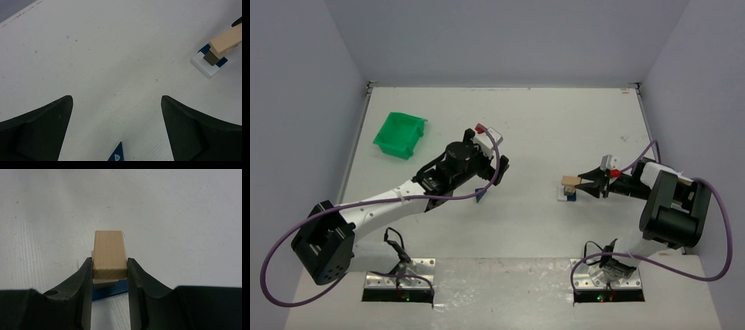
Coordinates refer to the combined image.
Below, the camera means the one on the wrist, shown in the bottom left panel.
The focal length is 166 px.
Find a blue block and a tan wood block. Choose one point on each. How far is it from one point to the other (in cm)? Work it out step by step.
Blue block: pixel (112, 292), depth ~ 21.6 cm
Tan wood block: pixel (109, 252), depth ~ 15.2 cm
Gap across the image ~ 5.8 cm
Depth gap = 21.6 - 15.2 = 6.4 cm
Distance = sqrt(gap across the image**2 + depth gap**2) = sqrt(5.8**2 + 6.4**2) = 8.6 cm
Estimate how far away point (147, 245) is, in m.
0.271
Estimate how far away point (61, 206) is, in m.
0.290
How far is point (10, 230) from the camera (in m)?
0.255
